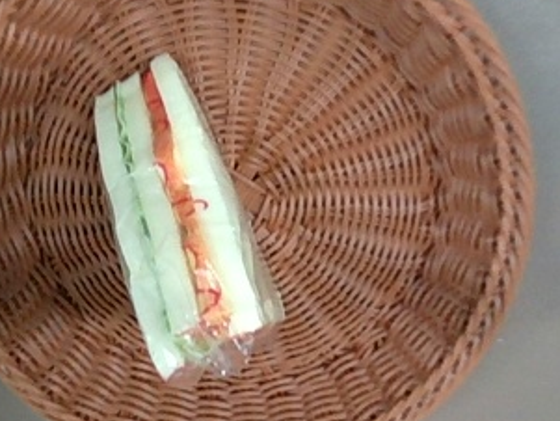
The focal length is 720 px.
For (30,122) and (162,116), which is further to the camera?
(30,122)

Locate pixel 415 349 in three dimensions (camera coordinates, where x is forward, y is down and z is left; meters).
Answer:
(0.380, 0.074, -0.072)

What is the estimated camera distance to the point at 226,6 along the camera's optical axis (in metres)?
0.36

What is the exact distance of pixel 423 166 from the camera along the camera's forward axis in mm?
381

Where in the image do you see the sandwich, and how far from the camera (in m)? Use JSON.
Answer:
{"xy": [181, 220], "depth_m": 0.303}

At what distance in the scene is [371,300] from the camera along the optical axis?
40.0 cm

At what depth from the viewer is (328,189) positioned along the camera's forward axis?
0.38 metres

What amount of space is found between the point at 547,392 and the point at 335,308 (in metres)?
0.14

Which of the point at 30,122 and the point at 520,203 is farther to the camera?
the point at 30,122

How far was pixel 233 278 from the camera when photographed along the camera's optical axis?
294 millimetres

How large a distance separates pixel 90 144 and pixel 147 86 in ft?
0.18

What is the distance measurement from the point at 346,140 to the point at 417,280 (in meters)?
0.09

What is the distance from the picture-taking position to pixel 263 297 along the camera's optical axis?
11.91 inches

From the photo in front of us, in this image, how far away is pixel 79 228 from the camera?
0.39 metres

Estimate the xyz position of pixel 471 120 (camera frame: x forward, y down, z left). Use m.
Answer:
(0.345, -0.042, -0.091)

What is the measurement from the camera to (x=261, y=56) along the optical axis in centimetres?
36.5

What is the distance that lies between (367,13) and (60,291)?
0.22m

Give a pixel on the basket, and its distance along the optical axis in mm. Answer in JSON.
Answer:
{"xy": [419, 73], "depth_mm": 360}

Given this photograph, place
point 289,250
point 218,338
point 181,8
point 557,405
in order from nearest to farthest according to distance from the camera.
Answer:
point 218,338, point 181,8, point 289,250, point 557,405
